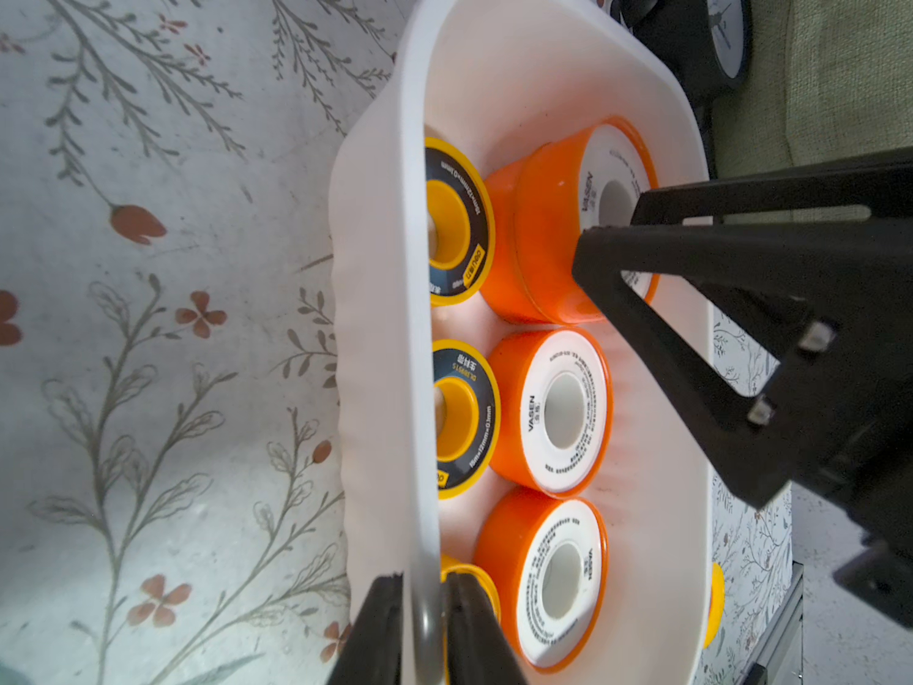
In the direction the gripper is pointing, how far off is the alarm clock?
Roughly 0.22 m.
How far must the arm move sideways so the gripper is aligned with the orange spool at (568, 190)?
I'd say 0.04 m to the right.
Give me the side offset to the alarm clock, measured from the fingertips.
Roughly 0.15 m to the right for the alarm clock.
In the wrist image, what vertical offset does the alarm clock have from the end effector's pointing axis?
Estimate: 0.14 m up.
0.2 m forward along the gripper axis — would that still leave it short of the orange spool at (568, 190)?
no
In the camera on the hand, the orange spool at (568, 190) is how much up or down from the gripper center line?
The orange spool at (568, 190) is 0.07 m up.
